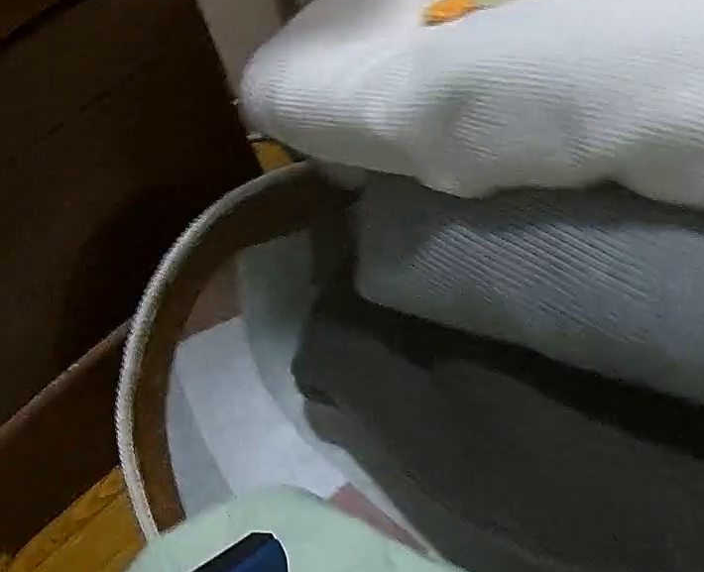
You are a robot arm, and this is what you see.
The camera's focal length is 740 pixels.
Prompt: At what distance from the camera does the surface at (153, 47) appear? No need to be exact. Reply in plain English.
Response: Somewhere near 16 inches.

Prompt: At what distance from the camera does the surface at (530, 443) appear? No need to be exact. Reply in plain English.
Response: Somewhere near 10 inches.

Prompt: At what distance from the camera does the surface at (638, 349) appear? No need to be exact. Reply in plain English.
Response: Somewhere near 9 inches.

Prompt: At what distance from the camera does the surface at (420, 429) appear? No need to be exact. Reply in plain English.
Response: Somewhere near 12 inches.

Prompt: At what distance from the camera does the surface at (378, 217) appear? No need to be exact. Reply in plain English.
Response: Somewhere near 13 inches.

Prompt: At what distance from the camera does the surface at (12, 314) appear? No need to be exact. Reply in plain English.
Response: Somewhere near 17 inches.

Prompt: In the actual world, the surface at (12, 314) is how far from the surface at (420, 429)? No need to be exact. Reply in plain English.
Response: It's about 11 inches.

